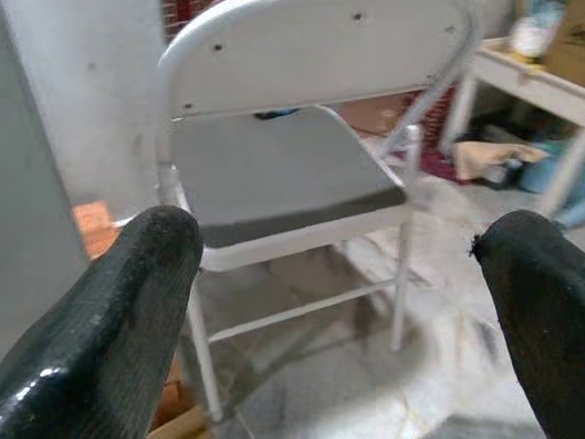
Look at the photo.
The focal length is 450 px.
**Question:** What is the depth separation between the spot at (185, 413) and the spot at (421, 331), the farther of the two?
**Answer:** Just about 23.9 cm.

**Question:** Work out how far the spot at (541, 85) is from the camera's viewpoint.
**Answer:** That's 130.2 cm.

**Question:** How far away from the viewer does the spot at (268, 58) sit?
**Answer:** About 47.8 cm from the camera.

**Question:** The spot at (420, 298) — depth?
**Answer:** Somewhere near 113.2 cm.

